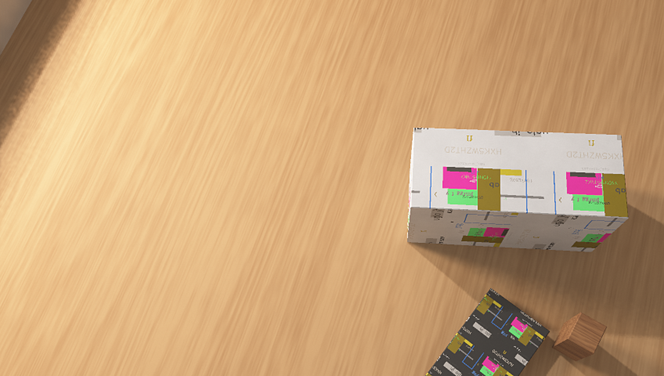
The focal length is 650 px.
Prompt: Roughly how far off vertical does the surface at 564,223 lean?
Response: around 0°

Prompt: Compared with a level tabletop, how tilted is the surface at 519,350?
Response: around 0°

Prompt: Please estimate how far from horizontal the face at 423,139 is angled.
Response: around 0°

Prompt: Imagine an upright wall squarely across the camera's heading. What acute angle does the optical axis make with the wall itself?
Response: around 21°

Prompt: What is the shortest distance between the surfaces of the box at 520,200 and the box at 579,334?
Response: around 78 millimetres

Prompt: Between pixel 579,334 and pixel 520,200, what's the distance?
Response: around 138 millimetres

